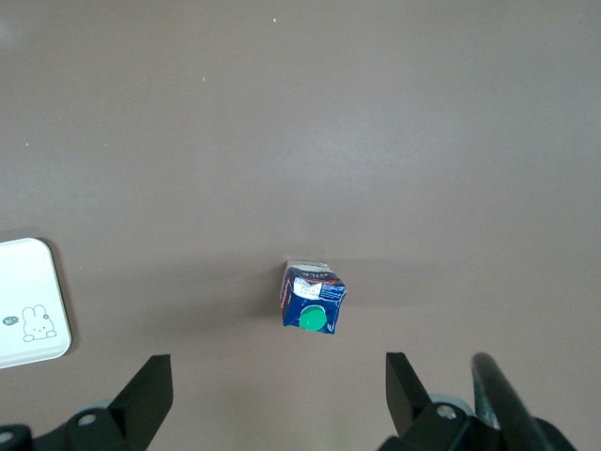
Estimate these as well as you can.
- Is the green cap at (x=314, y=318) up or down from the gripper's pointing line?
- Move down.
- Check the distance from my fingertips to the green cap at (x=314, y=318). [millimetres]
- About 291 millimeters straight-line.
